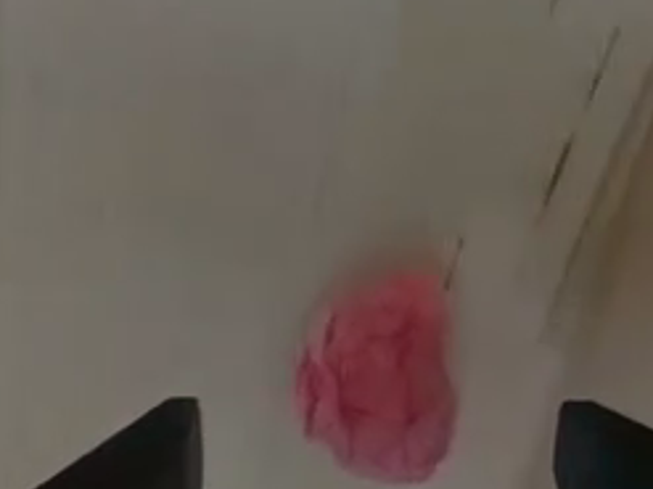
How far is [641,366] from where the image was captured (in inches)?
5.36

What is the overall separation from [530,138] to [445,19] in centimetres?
2.1

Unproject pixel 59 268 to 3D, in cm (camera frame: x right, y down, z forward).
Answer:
(-4.4, 0.4, 14.1)

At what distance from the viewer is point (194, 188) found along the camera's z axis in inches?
5.27

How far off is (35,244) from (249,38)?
1.94 inches

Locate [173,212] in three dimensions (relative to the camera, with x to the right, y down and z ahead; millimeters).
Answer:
(-24, -5, 135)

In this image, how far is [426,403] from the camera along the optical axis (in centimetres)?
13.3

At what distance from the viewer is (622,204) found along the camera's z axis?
12.8 cm

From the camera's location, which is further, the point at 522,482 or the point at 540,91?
the point at 522,482

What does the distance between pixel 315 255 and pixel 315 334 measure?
0.50 inches

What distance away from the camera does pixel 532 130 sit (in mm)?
126

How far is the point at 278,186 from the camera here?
132 mm

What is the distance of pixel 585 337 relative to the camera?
135 millimetres

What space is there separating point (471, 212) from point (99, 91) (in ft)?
0.195

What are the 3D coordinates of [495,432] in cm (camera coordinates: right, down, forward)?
(2.8, 3.2, 14.2)

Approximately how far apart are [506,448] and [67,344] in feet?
0.252

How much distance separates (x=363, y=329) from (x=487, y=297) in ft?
0.067

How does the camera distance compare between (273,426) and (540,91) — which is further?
(273,426)

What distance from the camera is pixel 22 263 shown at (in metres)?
0.141

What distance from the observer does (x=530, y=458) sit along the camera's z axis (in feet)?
0.471
